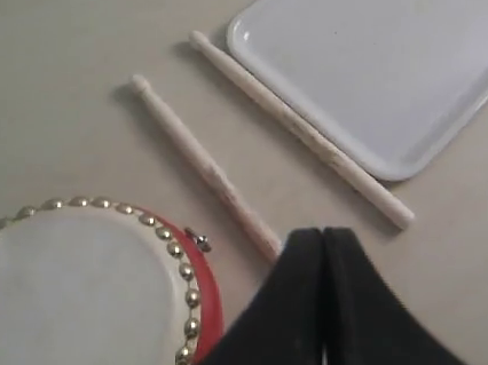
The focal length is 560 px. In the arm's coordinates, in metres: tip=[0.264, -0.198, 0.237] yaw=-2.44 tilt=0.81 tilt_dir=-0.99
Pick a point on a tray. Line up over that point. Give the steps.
Tray: pixel (395, 33)
Spot straight below the gripper: (265, 350)
Gap right in the picture: about 0.099 m
Gap up in the picture: about 0.252 m
Picture right, in the arm's axes = (cos(yaw), sin(yaw)) = (cos(-2.44), sin(-2.44)) = (-0.764, -0.645)
Picture up, in the arm's axes = (-sin(yaw), cos(yaw)) = (0.645, -0.764)
Move = gap right * picture right + gap up * picture up = 0.099 * (-0.764, -0.645) + 0.252 * (0.645, -0.764) = (0.087, -0.256) m
Target = tip + move = (0.264, -0.198) + (0.087, -0.256) = (0.351, -0.454) m
Length of the move = sqrt(0.087^2 + (-0.256)^2) = 0.270 m
Lined up to begin with (within 0.02 m)? 0.270 >= 0.02, so no
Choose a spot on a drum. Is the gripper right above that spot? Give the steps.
Drum: pixel (85, 300)
Spot straight below the gripper: (265, 350)
Gap right in the picture: about -0.086 m
Gap up in the picture: about 0.014 m
Picture right, in the arm's axes = (cos(yaw), sin(yaw)) = (cos(-2.44), sin(-2.44)) = (-0.764, -0.645)
Picture up, in the arm's axes = (-sin(yaw), cos(yaw)) = (0.645, -0.764)
Move = gap right * picture right + gap up * picture up = -0.086 * (-0.764, -0.645) + 0.014 * (0.645, -0.764) = (0.075, 0.045) m
Target = tip + move = (0.264, -0.198) + (0.075, 0.045) = (0.339, -0.153) m
Length of the move = sqrt(0.075^2 + 0.045^2) = 0.087 m
Lined up (within 0.02 m)? 0.087 >= 0.02, so no
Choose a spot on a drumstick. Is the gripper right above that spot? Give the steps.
Drumstick: pixel (330, 153)
Spot straight below the gripper: (265, 350)
Gap right in the picture: about 0.041 m
Gap up in the picture: about 0.134 m
Picture right, in the arm's axes = (cos(yaw), sin(yaw)) = (cos(-2.44), sin(-2.44)) = (-0.764, -0.645)
Picture up, in the arm's axes = (-sin(yaw), cos(yaw)) = (0.645, -0.764)
Move = gap right * picture right + gap up * picture up = 0.041 * (-0.764, -0.645) + 0.134 * (0.645, -0.764) = (0.055, -0.129) m
Target = tip + move = (0.264, -0.198) + (0.055, -0.129) = (0.319, -0.327) m
Length of the move = sqrt(0.055^2 + (-0.129)^2) = 0.140 m
Lined up (within 0.02 m)? 0.140 >= 0.02, so no
